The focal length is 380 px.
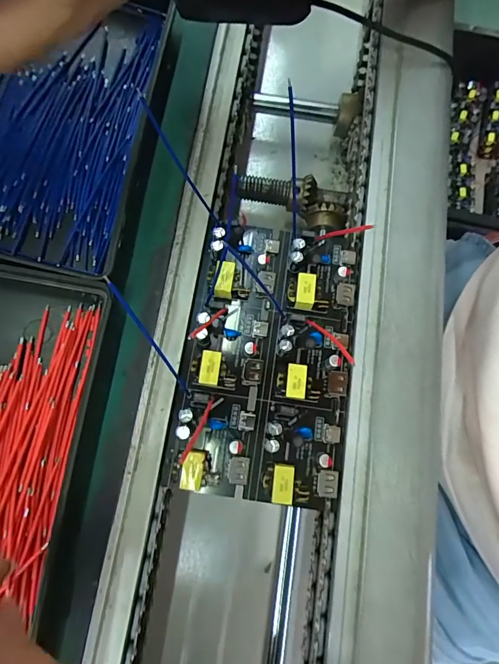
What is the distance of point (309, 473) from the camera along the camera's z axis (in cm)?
20.3

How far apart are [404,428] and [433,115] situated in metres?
0.203

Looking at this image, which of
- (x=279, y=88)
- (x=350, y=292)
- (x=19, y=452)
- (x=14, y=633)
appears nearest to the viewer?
(x=14, y=633)

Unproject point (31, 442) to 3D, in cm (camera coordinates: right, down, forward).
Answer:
(-9.9, 5.1, 17.4)

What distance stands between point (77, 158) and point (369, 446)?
22.0cm

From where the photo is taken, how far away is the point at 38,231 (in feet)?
0.657

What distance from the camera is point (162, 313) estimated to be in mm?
207

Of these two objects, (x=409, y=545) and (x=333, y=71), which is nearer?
(x=409, y=545)

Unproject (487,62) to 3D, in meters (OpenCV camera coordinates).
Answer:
(0.476, -0.540, 0.764)

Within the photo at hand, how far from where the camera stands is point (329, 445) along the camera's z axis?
0.678 feet

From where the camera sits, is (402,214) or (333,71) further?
(333,71)

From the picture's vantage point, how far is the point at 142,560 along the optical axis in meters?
0.191

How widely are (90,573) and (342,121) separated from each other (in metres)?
0.371

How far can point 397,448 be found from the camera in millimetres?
196

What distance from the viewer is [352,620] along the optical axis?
0.178 metres

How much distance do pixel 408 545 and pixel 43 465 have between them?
176mm

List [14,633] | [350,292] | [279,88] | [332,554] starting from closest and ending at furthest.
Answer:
[14,633] → [332,554] → [350,292] → [279,88]

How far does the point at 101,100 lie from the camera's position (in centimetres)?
21.9

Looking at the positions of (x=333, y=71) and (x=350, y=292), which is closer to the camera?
(x=350, y=292)

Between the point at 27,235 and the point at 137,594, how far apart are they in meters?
0.190

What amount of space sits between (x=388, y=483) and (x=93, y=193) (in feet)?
0.714

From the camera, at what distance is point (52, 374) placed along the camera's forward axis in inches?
7.27

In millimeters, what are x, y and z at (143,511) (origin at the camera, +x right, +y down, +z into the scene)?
(-54, 91, 194)
